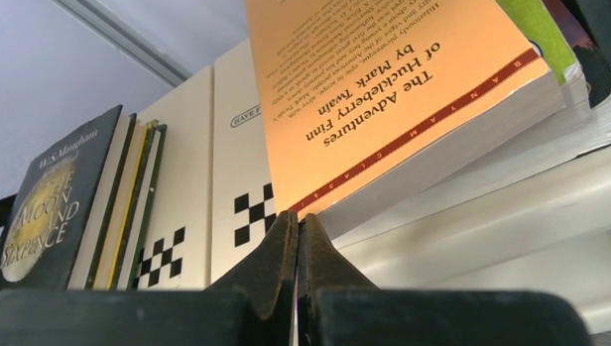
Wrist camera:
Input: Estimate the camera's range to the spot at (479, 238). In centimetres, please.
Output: around 18.7 cm
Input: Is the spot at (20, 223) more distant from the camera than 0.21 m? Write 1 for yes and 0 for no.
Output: 1
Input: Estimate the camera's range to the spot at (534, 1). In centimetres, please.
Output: around 15.1 cm
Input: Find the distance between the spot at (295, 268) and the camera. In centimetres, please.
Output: around 9.7 cm
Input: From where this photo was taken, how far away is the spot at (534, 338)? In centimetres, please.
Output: around 3.2 cm
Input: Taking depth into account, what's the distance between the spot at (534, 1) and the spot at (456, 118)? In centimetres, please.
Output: around 6.0 cm
